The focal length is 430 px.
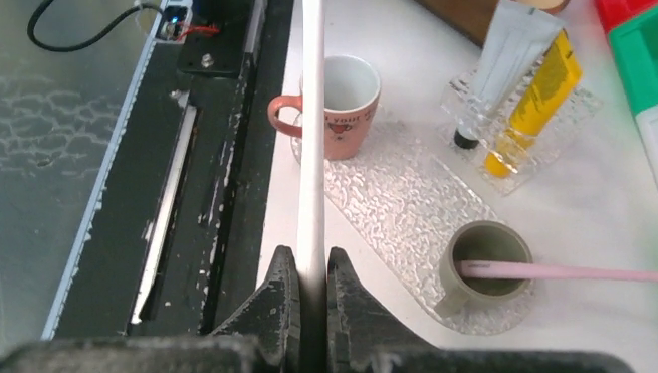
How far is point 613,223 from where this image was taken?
1.372 feet

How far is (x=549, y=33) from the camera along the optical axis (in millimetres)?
330

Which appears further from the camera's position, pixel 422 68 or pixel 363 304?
pixel 422 68

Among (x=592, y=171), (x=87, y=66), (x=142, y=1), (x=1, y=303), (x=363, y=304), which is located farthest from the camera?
(x=142, y=1)

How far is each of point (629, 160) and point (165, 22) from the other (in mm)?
549

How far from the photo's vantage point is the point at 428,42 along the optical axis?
1.755ft

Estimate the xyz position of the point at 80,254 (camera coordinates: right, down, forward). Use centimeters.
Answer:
(-22.2, 6.1, 37.9)

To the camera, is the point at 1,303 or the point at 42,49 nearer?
the point at 1,303

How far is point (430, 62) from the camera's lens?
51.8 centimetres

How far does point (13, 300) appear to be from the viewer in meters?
0.356

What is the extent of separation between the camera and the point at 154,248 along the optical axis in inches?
15.12

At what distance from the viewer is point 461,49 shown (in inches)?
20.91

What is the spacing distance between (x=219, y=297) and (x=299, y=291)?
0.971 feet

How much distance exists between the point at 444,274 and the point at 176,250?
0.234 meters

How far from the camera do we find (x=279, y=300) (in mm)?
95

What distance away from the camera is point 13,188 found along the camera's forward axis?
16.15 inches

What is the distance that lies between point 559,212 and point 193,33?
17.57 inches

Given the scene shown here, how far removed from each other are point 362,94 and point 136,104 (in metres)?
0.247

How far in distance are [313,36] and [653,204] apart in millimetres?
450

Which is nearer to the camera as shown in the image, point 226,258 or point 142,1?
point 226,258

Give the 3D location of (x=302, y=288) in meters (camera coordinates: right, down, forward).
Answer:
(-0.006, 0.025, 0.104)

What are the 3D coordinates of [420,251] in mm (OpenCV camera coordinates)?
(83, 60, 395)

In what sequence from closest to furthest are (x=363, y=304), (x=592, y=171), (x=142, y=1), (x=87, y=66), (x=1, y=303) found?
1. (x=363, y=304)
2. (x=1, y=303)
3. (x=592, y=171)
4. (x=87, y=66)
5. (x=142, y=1)
